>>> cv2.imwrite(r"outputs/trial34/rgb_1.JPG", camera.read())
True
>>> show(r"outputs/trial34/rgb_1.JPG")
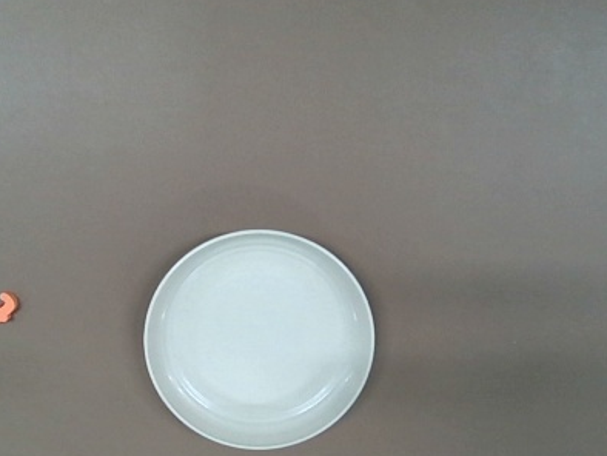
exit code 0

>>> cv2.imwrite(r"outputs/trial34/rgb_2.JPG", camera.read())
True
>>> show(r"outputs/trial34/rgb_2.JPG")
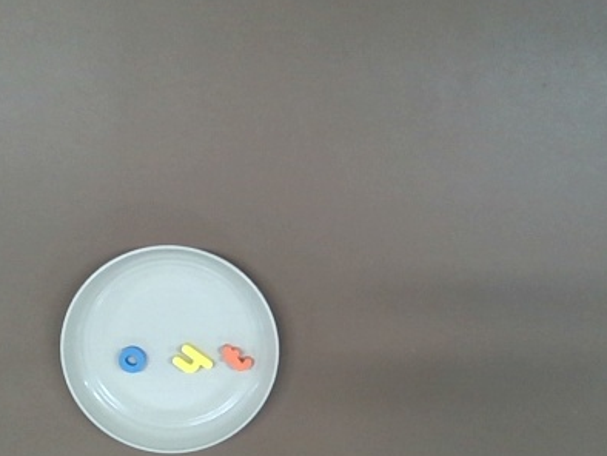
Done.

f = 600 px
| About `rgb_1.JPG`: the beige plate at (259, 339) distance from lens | 53 centimetres. |
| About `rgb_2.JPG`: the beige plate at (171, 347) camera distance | 54 centimetres. |
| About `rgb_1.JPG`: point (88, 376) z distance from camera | 52 centimetres. |
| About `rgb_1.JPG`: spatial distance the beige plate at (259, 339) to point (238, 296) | 4 centimetres. |
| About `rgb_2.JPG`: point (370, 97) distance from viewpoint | 55 centimetres. |
